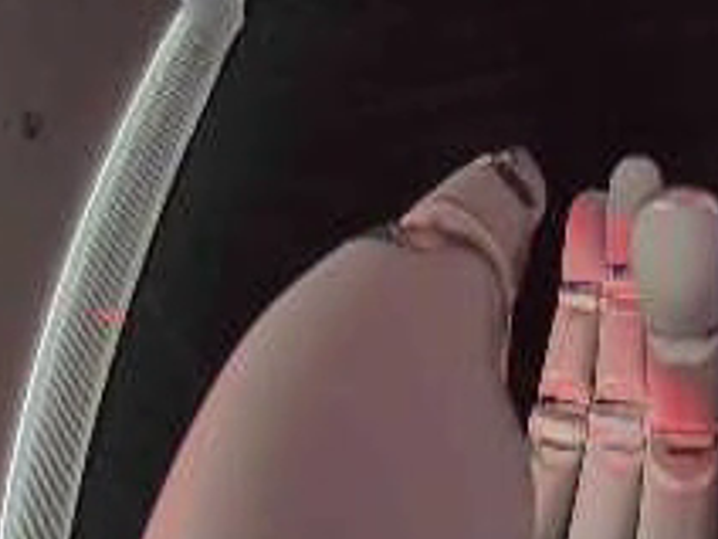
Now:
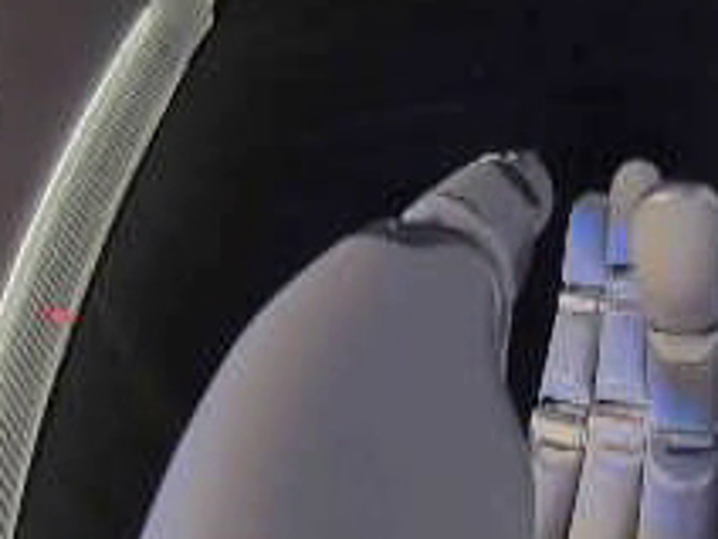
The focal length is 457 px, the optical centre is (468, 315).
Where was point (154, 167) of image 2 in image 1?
[194, 166]
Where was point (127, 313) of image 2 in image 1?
[175, 309]
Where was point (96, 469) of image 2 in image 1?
[150, 463]
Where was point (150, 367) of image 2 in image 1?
[201, 360]
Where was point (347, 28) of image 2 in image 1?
[380, 14]
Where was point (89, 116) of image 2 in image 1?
[128, 122]
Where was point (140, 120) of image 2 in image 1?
[178, 121]
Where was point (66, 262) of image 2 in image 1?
[111, 265]
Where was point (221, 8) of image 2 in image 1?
[252, 4]
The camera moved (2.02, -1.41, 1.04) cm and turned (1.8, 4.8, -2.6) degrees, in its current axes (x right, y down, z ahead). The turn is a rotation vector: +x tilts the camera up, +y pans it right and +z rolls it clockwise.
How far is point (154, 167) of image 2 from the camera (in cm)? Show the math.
In image 1: (194, 166)
Lens distortion: too large to triangulate
Depth: about 122.3 cm
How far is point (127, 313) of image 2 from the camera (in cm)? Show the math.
In image 1: (175, 309)
Lens distortion: too large to triangulate
Depth: about 107.6 cm
